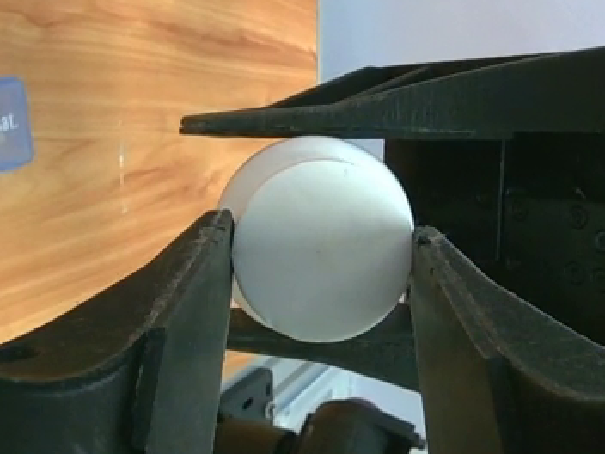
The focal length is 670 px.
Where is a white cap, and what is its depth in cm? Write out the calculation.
Location: (322, 245)
Endpoints: (306, 138), (335, 339)
Size in the image = sqrt((335 - 306)**2 + (339 - 138)**2) = 203 px
Physical size ~ 4.5 cm
Distance = focal length * physical size / size in the image = 670 * 4.5 / 203 = 14.9 cm
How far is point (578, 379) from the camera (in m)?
0.069
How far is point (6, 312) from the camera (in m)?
0.319
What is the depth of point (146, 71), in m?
0.415
